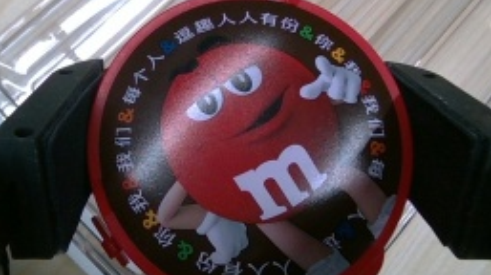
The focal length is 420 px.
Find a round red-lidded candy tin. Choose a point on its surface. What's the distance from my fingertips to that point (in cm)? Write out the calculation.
Where the fingertips would meet: pixel (251, 117), depth ≈ 11.4 cm
Round red-lidded candy tin: pixel (251, 149), depth ≈ 6.9 cm
Ahead = object depth - fingertip depth = 6.9 - 11.4 = -4.5 cm
Right of the fingertips ≈ -0.4 cm
Down from the fingertips ≈ 0.3 cm
Distance = √(ahead² + right² + down²) = √((-4.5)² + (-0.4)² + 0.3²) = 4.5 cm
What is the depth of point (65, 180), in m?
0.07
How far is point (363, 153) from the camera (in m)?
0.07
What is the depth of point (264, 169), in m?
0.07
